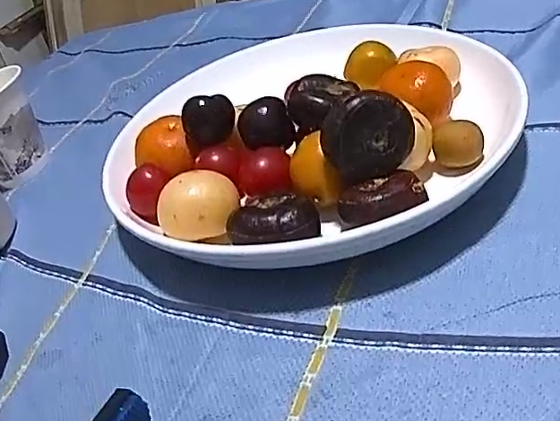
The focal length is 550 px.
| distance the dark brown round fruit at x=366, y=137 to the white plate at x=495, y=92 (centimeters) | 12 |
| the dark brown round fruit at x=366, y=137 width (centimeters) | 4 |
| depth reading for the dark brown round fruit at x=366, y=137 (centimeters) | 24 |
